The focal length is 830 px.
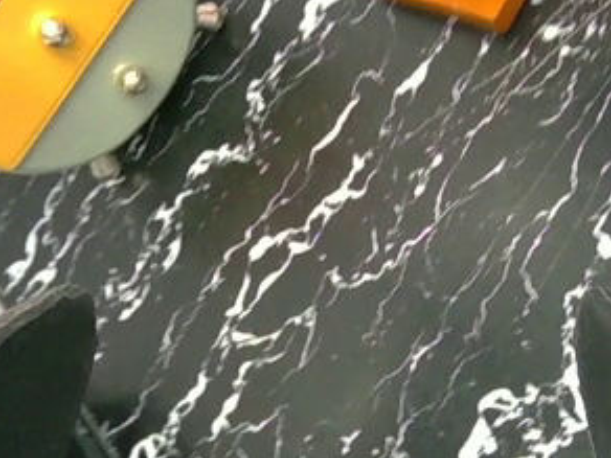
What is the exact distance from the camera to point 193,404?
0.588 meters

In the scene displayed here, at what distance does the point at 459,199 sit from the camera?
51.0cm

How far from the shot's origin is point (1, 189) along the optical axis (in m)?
0.829

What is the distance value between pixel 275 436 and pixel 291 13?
1.084ft

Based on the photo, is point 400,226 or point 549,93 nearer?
point 549,93

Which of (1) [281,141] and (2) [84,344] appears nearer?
(2) [84,344]

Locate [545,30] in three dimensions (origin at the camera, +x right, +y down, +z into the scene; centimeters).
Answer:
(15.4, -12.7, 51.3)

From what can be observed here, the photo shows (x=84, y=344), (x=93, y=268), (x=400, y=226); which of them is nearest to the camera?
(x=84, y=344)

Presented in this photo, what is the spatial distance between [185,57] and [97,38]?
8.2cm

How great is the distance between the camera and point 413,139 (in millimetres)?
547

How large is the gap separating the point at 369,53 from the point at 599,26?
17.1cm

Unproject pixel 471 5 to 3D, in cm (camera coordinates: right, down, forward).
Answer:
(11.0, -14.7, 53.0)

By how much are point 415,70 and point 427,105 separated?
0.107 feet

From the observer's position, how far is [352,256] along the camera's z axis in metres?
0.546

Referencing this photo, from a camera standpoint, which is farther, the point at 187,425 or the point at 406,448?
the point at 187,425

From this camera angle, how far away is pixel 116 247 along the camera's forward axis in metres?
0.694

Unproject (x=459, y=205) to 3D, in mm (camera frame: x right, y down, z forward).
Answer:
(97, -14, 509)

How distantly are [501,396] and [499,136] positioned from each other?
0.161 meters

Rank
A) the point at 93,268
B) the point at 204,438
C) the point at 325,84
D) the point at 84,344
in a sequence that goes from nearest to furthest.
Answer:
the point at 84,344 < the point at 204,438 < the point at 325,84 < the point at 93,268

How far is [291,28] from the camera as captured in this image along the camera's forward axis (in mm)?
655

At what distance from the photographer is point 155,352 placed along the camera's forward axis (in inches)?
24.62

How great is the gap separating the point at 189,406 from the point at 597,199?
314 mm

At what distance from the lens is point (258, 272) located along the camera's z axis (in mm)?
591
